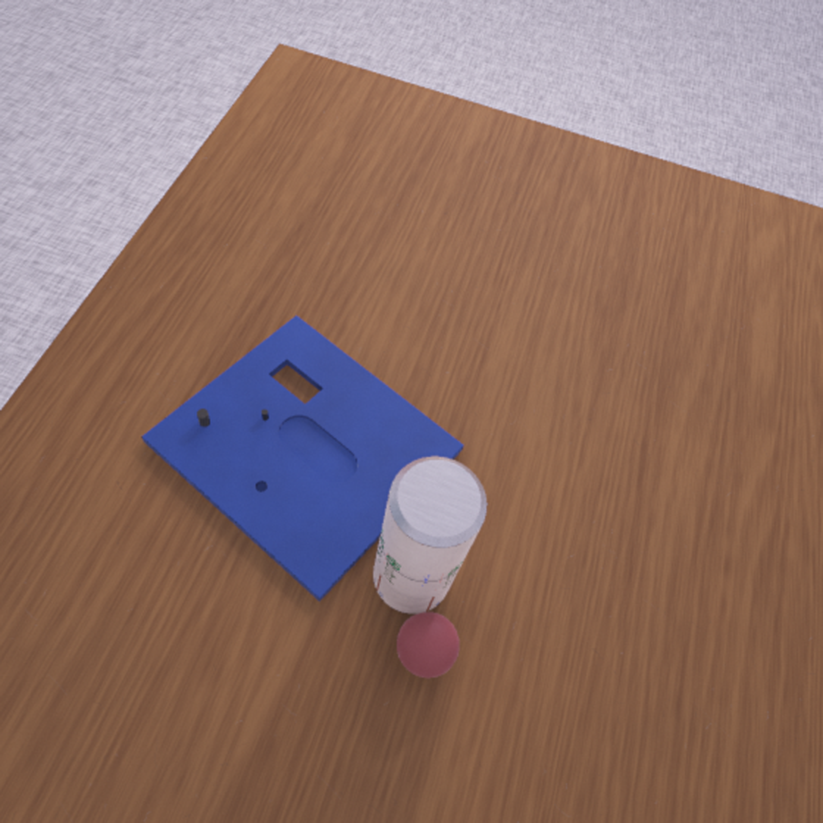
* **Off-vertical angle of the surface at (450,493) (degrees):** 90°
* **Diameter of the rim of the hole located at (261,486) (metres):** 0.009 metres
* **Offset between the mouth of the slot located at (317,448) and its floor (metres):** 0.003 metres
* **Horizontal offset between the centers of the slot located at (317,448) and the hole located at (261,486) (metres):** 0.050 metres
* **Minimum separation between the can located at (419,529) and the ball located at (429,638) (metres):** 0.004 metres
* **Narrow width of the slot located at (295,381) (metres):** 0.020 metres
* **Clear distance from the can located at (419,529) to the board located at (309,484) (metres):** 0.008 metres
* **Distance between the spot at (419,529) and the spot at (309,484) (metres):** 0.163 metres
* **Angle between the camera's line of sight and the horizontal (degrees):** 58°
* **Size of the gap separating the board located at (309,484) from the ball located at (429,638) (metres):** 0.055 metres
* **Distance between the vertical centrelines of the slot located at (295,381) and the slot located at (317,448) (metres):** 0.062 metres
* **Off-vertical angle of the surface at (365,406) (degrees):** 90°
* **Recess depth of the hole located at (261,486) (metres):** 0.004 metres
